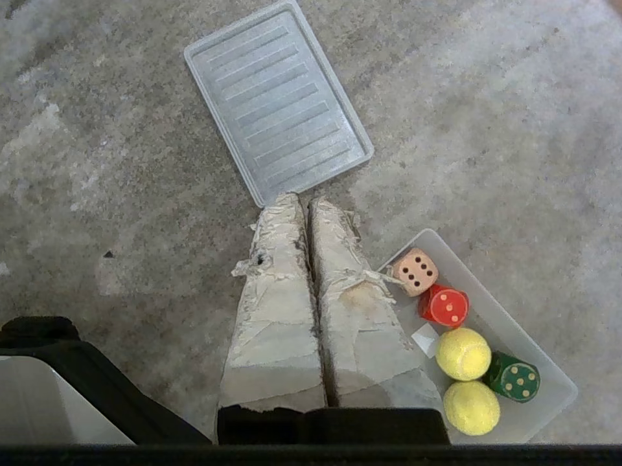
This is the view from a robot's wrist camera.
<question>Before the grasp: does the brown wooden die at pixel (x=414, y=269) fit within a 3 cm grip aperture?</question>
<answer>no</answer>
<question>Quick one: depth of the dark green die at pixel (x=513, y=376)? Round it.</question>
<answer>50 cm</answer>
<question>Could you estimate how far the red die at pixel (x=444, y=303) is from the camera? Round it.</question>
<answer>52 cm</answer>
